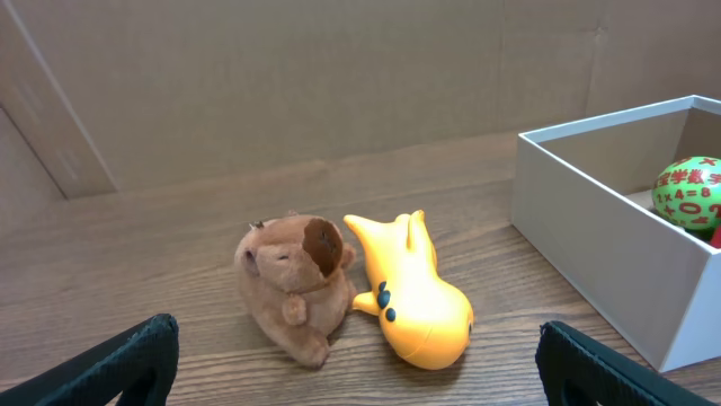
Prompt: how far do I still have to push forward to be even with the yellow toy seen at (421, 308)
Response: Close to 11.2 cm.

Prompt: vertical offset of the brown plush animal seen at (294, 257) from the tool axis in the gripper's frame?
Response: The gripper should go 6.8 cm down.

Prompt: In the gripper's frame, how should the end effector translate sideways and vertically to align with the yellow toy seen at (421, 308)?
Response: It's 3.9 cm right and 9.2 cm down.

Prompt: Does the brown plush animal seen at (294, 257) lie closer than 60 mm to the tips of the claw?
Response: No

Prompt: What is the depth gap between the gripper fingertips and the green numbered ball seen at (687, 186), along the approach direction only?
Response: 21.7 cm from the fingertips.

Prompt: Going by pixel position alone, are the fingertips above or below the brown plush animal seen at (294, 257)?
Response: In the image, the fingertips are below the brown plush animal seen at (294, 257).

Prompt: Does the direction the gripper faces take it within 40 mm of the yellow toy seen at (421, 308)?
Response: No

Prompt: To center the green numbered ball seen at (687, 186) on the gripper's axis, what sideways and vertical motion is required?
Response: Move 28.0 cm right and 5.1 cm down.

